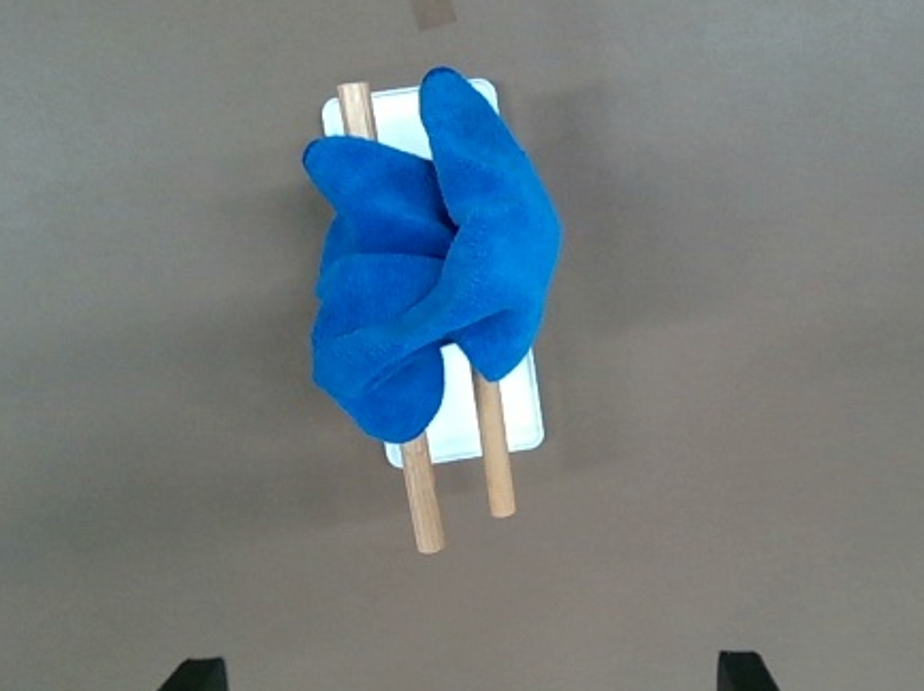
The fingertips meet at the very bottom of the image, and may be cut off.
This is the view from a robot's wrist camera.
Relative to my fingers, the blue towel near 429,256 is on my left.
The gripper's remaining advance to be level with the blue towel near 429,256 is 9.1 inches.
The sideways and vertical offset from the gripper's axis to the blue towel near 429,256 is 1.4 inches to the left and 3.5 inches up.
